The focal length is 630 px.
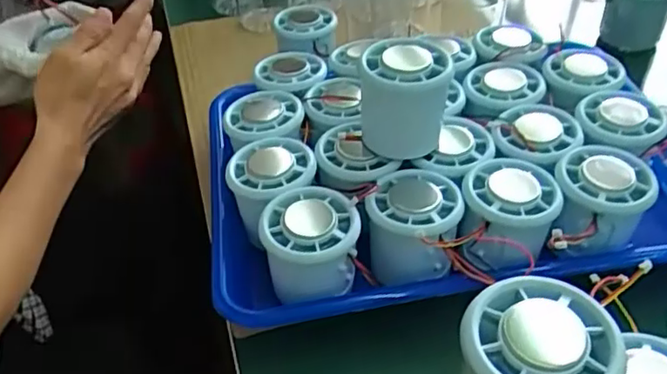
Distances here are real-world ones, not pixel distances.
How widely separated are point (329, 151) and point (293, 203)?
0.201ft

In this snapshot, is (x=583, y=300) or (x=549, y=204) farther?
(x=549, y=204)

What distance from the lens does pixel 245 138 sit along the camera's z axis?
41.8 centimetres

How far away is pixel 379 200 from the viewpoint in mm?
373

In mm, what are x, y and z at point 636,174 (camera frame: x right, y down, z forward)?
(179, -7, 376)

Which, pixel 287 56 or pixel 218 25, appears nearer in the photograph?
pixel 287 56

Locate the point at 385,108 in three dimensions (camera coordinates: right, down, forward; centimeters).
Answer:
(3.1, -4.7, 37.9)

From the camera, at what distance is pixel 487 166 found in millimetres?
384

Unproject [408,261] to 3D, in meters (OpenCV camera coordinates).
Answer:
(0.043, 0.042, 0.362)

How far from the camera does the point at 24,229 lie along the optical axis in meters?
0.431

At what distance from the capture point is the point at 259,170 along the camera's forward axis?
1.281ft

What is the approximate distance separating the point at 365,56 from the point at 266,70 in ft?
0.397

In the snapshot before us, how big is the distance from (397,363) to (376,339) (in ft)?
0.061

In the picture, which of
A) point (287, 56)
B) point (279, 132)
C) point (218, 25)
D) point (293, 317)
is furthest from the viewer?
point (218, 25)

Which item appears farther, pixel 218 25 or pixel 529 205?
pixel 218 25

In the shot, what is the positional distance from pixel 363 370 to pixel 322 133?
0.512ft

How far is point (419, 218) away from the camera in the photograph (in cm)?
35.6

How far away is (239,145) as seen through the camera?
421 mm

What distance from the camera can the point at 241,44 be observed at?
25.21 inches

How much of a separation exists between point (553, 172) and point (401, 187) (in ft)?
0.300

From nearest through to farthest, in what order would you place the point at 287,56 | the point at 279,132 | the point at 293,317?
the point at 293,317, the point at 279,132, the point at 287,56

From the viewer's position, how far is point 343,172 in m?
0.392

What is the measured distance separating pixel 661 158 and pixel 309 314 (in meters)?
0.267
